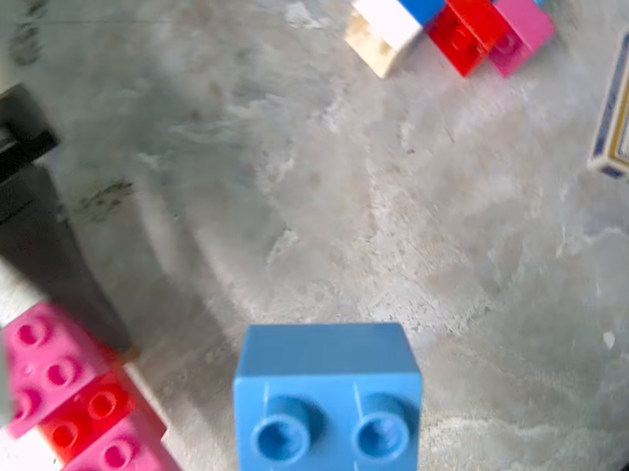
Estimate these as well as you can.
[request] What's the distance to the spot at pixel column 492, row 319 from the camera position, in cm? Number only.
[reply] 26.2
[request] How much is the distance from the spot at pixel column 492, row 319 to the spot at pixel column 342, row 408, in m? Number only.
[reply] 0.207
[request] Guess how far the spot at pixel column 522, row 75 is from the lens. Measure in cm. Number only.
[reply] 27.9
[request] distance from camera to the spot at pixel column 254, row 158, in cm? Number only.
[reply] 25.4
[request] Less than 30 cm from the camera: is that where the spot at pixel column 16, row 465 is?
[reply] Yes.
